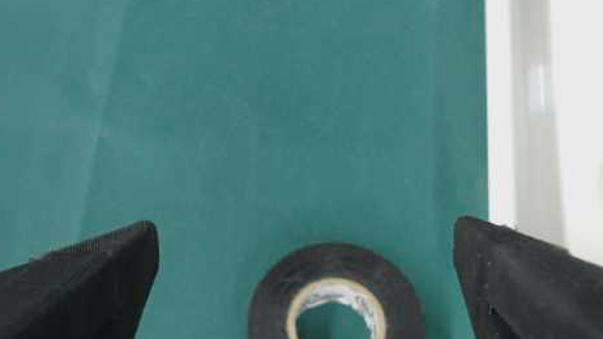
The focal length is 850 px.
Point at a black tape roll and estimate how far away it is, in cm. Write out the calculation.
Location: (328, 271)
Opposite edges: (248, 331), (423, 331)
Size in pixels = 423 - 248 = 175 px
True size ≈ 6.4 cm
Distance from the camera = focal length × true size / size in pixels = 850 × 6.4 / 175 = 31.1 cm
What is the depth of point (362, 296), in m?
0.319
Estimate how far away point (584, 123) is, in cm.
37.1
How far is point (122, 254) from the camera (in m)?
0.137
